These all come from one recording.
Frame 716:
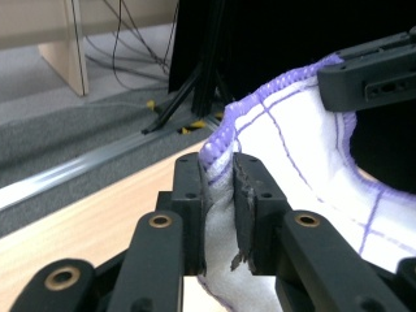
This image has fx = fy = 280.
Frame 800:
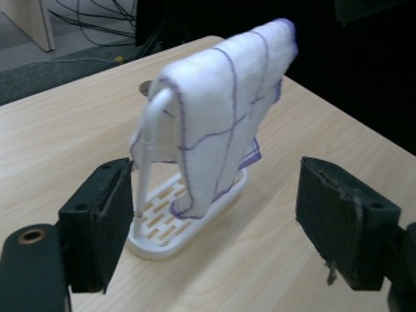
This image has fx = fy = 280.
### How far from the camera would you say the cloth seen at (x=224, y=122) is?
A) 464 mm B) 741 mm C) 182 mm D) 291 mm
C

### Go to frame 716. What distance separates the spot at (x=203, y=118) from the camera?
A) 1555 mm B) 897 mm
A

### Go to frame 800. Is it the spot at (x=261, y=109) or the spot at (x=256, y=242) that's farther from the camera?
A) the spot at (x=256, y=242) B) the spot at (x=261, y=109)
A

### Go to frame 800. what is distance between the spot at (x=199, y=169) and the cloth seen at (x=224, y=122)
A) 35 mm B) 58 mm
A

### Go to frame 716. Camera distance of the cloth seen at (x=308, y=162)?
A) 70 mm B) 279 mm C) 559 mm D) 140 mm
D

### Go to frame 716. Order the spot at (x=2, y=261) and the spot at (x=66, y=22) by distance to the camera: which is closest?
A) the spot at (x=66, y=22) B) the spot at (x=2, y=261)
B

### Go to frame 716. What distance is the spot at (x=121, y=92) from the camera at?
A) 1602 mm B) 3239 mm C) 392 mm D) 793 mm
A

